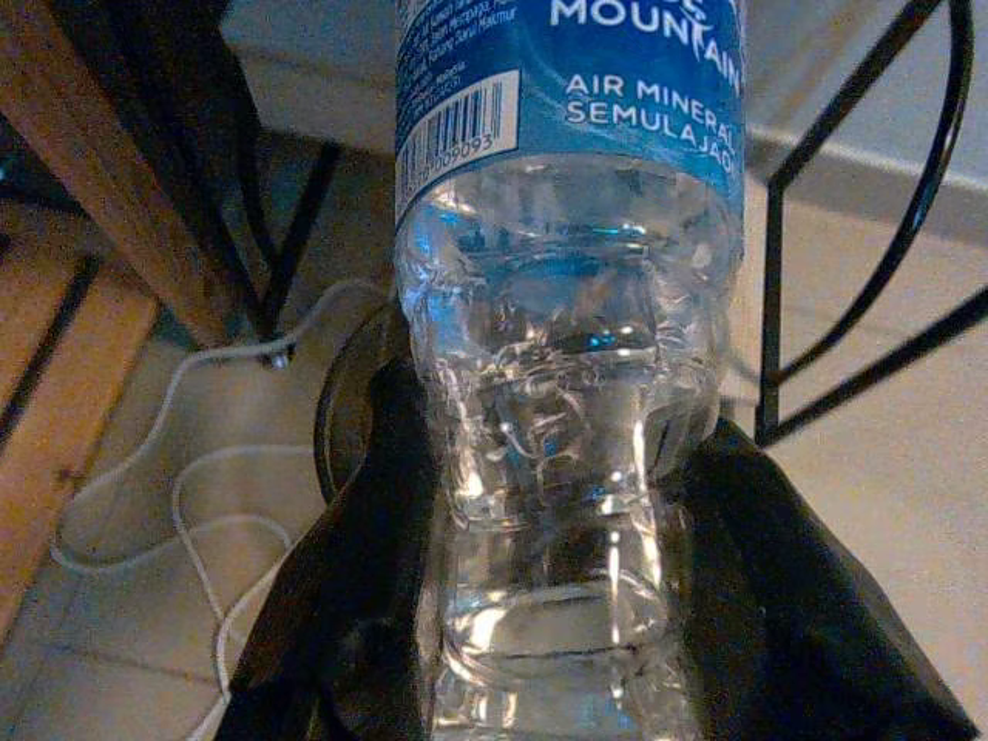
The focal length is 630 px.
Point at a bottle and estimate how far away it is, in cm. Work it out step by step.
Position in the image: (567, 253)
Opposite edges: (419, 370), (720, 370)
Span in pixels = 720 - 419 = 301 px
True span: about 4.0 cm
Distance from the camera = focal length * true span / span in pixels = 630 * 4.0 / 301 = 8.4 cm
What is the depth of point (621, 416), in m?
0.078
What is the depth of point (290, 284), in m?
0.727
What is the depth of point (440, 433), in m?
0.082
